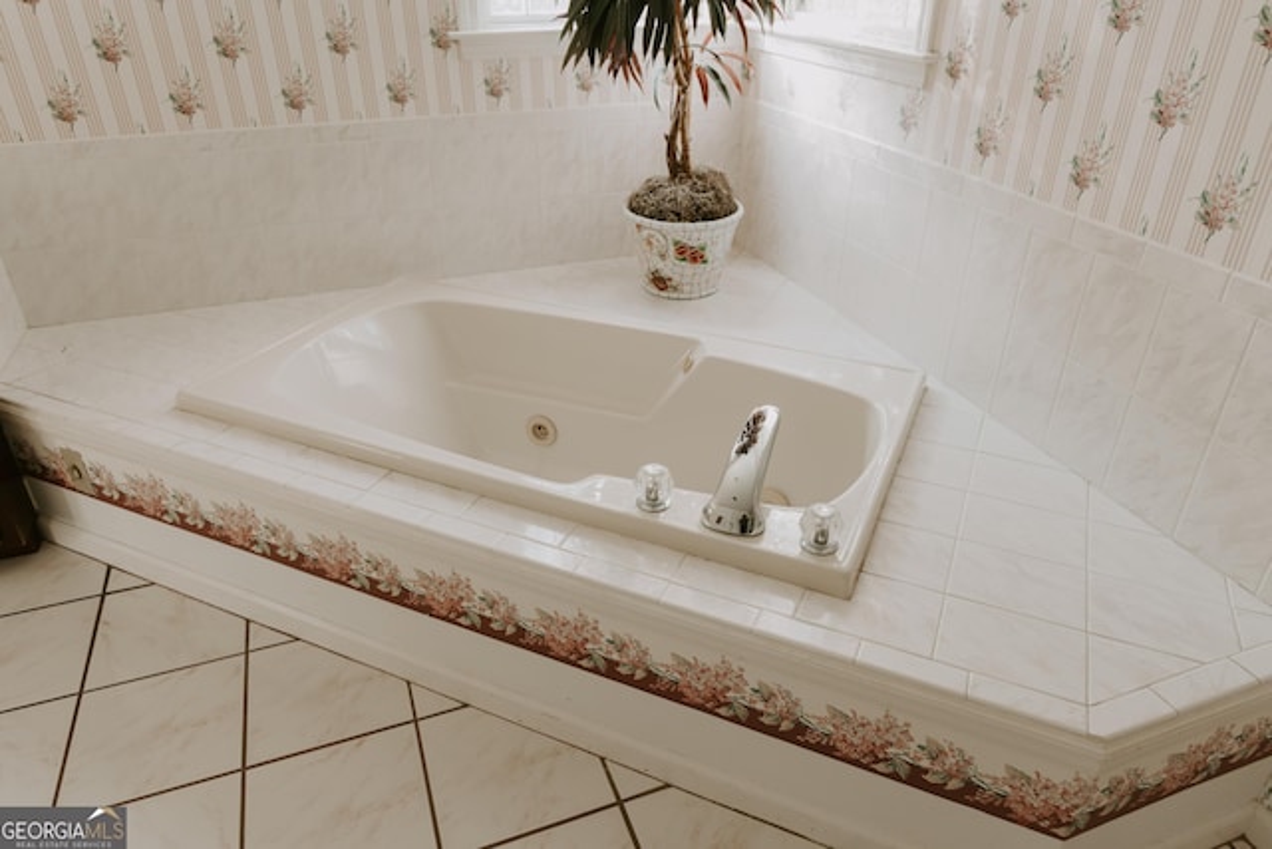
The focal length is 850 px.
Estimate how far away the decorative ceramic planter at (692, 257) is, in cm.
230.9
